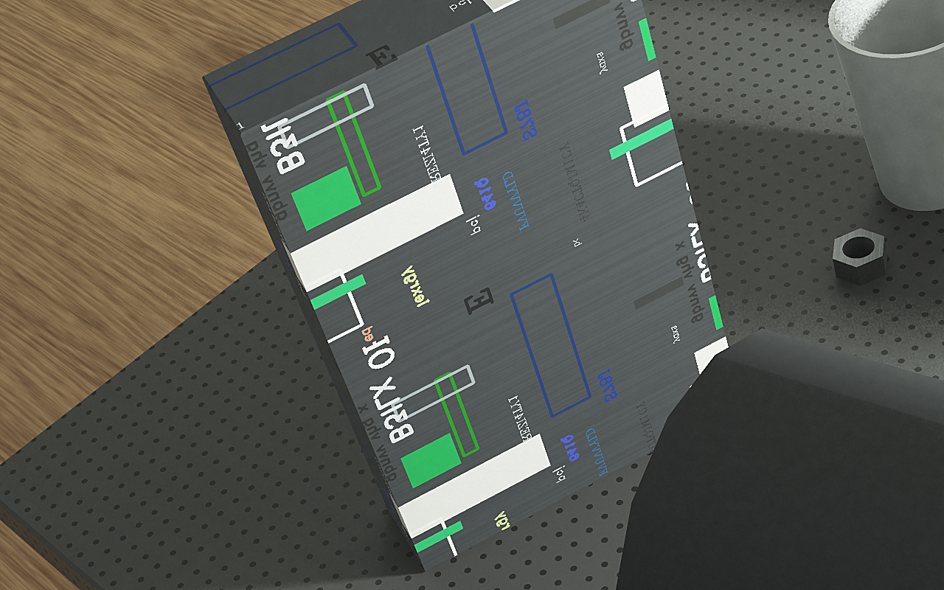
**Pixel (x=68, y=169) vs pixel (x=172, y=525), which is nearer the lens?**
pixel (x=172, y=525)

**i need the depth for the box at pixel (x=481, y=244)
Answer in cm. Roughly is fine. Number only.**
94

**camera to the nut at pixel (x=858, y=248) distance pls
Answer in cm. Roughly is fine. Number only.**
112

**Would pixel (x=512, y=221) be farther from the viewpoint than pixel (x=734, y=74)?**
no

